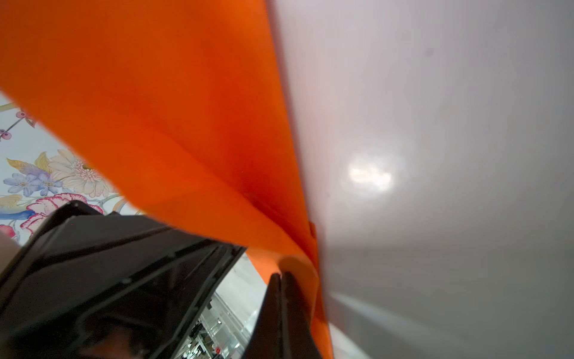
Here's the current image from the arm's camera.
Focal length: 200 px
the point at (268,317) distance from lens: 6.9 cm
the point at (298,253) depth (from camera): 7.1 cm
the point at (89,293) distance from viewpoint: 6.4 cm
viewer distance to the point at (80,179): 47.5 cm
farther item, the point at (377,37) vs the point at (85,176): the point at (85,176)
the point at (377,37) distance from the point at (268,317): 7.8 cm
